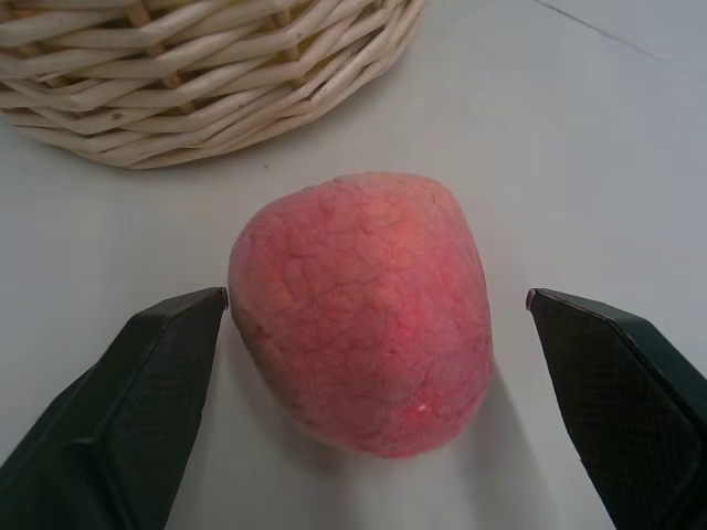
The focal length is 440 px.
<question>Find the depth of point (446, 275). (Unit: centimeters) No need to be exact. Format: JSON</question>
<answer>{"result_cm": 8}</answer>
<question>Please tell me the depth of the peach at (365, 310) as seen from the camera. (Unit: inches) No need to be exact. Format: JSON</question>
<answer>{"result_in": 3}</answer>
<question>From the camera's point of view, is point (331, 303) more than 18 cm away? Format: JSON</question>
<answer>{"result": false}</answer>
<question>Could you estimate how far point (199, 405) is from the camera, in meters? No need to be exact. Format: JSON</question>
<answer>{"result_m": 0.08}</answer>
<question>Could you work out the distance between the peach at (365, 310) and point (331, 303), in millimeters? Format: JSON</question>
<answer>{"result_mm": 6}</answer>
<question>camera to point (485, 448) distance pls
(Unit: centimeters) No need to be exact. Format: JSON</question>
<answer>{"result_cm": 11}</answer>
